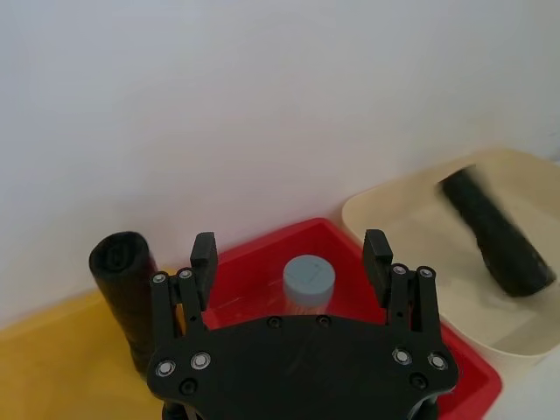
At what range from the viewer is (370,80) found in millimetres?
364

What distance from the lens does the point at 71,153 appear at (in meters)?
0.244

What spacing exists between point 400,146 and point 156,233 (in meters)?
0.322

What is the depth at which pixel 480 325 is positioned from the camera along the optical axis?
15.76 inches

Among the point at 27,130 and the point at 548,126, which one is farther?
the point at 548,126

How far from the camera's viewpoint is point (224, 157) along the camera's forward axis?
31.6 centimetres

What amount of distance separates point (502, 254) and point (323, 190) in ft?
0.727

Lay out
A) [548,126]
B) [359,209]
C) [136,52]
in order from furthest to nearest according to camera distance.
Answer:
[548,126], [359,209], [136,52]

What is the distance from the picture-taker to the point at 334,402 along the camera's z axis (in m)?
0.099

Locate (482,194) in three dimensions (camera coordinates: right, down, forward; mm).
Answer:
(242, -19, 406)

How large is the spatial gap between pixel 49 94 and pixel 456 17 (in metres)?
0.409

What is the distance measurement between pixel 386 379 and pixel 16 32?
0.844ft

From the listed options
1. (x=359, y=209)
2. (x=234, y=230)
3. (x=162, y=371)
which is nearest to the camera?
(x=162, y=371)

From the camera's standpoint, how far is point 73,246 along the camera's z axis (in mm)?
289

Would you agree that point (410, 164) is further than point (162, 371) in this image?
Yes

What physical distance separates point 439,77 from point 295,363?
423mm

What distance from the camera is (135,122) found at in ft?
0.843

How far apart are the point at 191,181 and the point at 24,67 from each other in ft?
0.461

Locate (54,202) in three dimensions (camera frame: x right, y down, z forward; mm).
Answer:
(-170, -6, 258)

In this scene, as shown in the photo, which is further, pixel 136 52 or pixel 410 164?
pixel 410 164

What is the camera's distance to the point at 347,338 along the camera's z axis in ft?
0.389

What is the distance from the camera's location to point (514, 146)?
61.1 cm

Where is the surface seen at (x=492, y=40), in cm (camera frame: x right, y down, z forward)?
(27.0, -21.6, 43.2)
